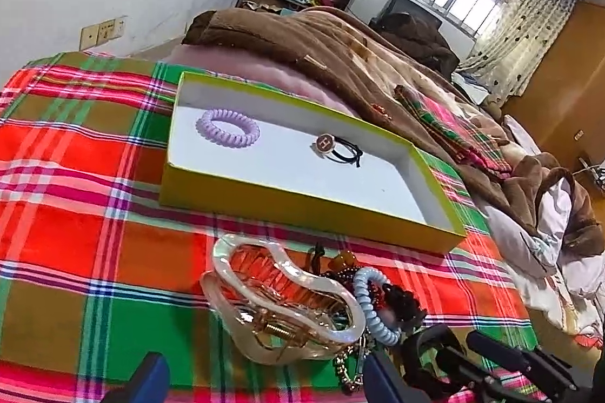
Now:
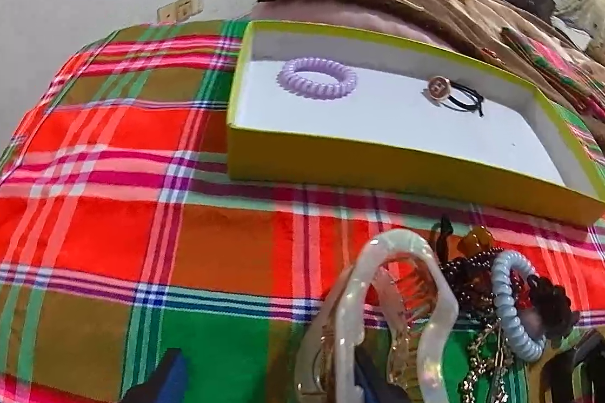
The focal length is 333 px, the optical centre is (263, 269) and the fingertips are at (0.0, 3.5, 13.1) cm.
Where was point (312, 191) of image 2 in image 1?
[220, 219]
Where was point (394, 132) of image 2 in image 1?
[284, 177]
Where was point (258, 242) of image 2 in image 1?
[181, 254]
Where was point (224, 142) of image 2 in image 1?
[159, 176]
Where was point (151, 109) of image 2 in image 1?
[93, 137]
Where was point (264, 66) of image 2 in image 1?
[186, 112]
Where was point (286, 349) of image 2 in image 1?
[206, 331]
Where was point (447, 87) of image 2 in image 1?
[332, 142]
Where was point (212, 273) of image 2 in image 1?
[148, 274]
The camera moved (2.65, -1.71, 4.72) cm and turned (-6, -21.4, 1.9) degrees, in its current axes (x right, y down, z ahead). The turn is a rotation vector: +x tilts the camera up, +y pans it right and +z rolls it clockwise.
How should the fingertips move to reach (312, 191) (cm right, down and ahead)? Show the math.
Same point in image 1: (220, 219)
Lens distortion: small
Without the rotation = (220, 219) rotated by (6, 21.4, -1.9) degrees = (344, 180)
Shift in x = 344 - 312 = 32 px
Pixels from centre = 344 - 263 = 81 px
Depth = (focal length × move right - pixels from centre × move ahead) / shift = (333 × 2.65 - 81 × 4.72) / 32 = (882.45 - 382.32) / 32 = 500.13 / 32 = 15.6 cm
Right of the camera = (x - centre x) × depth / focal length = (312 - 263) × 15.6 / 333 = 2.3 cm
Down from the camera = (y - centre y) × depth / focal length = (191 - 269) × 15.6 / 333 = -3.7 cm
From the fingertips = (right, down, depth) - fingertips = (2.3, -3.7, 15.6) - (0.0, 3.5, 13.1) = (2.3, -7.2, 2.5) cm
If I closed now, would that point be between the fingertips? no
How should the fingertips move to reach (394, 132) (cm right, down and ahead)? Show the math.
Same point in image 1: (284, 177)
Lens distortion: too large to triangulate
Depth ≈ 18.8 cm
Right of the camera ≈ 8.4 cm
Down from the camera ≈ -8.8 cm
From the fingertips = (right, down, depth) - fingertips = (8.4, -8.8, 18.8) - (0.0, 3.5, 13.1) = (8.4, -12.3, 5.7) cm
If I closed now, would that point be between the fingertips? no
